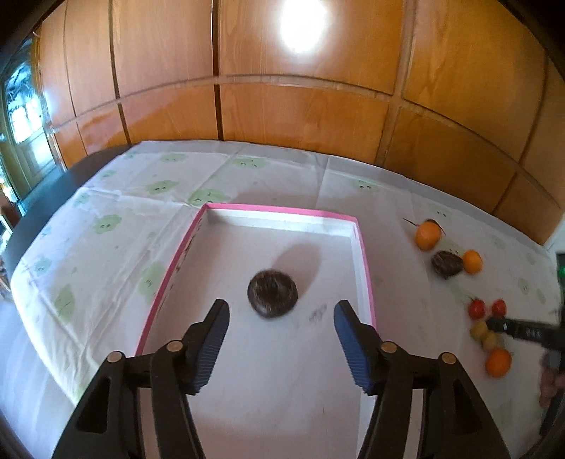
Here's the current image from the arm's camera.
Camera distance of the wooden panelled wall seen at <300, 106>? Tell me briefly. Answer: Approximately 0.378 metres.
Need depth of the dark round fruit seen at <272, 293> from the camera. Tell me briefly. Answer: Around 0.179 metres.
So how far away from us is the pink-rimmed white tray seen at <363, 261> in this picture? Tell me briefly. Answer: Estimated at 0.201 metres.
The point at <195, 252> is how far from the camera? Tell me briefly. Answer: 0.229 metres or so.
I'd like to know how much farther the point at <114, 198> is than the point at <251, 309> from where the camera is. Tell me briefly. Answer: 0.121 metres.
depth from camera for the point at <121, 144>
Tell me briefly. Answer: 0.546 metres.
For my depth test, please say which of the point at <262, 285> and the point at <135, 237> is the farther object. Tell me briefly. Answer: the point at <135, 237>
